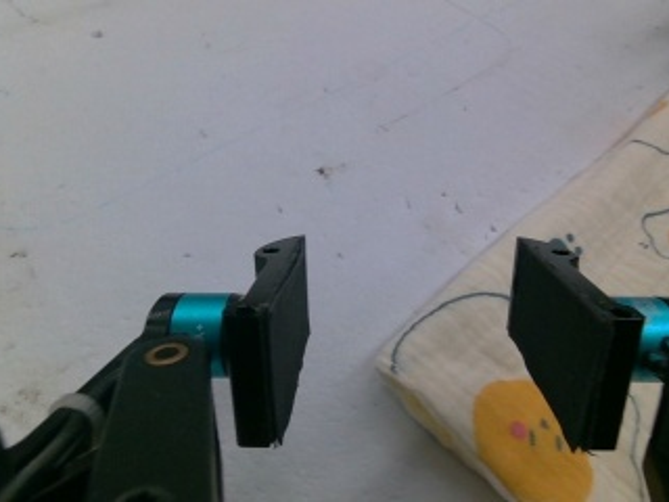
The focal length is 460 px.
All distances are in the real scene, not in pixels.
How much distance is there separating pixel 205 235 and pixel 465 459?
4.60 inches

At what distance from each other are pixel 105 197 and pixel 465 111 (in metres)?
0.168

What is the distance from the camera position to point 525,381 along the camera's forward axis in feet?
0.432

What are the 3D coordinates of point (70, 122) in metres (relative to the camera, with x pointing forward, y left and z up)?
(0.208, 0.116, 0.057)

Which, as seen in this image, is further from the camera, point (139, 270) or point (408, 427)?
point (139, 270)

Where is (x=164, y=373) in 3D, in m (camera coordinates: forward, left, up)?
(0.064, 0.023, -0.017)

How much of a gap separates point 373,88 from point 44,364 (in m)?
0.183

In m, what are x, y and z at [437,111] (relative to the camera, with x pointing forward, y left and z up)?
(0.224, -0.052, 0.070)

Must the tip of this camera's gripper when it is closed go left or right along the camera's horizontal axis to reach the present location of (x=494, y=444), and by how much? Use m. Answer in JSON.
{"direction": "right", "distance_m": 0.025}

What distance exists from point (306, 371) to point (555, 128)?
174 millimetres

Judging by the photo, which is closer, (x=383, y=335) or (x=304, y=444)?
(x=304, y=444)

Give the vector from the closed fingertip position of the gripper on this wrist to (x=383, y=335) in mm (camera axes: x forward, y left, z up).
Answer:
(39, 1, -21)

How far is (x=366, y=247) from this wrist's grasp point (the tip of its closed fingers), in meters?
0.061

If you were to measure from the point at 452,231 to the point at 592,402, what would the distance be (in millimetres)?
115

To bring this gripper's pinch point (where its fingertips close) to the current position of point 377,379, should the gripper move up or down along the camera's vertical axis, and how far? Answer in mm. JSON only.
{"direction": "down", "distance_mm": 33}

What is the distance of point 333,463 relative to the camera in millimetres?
128

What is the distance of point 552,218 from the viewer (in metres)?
0.180

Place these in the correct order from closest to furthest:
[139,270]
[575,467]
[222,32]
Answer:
[575,467]
[139,270]
[222,32]

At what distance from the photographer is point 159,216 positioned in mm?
178

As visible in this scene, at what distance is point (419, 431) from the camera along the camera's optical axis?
13.4 centimetres

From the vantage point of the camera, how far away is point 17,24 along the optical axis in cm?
25.2

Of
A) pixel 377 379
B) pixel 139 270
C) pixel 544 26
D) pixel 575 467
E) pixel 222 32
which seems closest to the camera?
pixel 575 467

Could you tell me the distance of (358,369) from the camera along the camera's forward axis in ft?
0.474

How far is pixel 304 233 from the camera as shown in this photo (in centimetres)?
17.6

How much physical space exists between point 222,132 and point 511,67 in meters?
0.165

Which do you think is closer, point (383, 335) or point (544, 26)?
point (383, 335)

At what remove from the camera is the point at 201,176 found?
0.191 meters
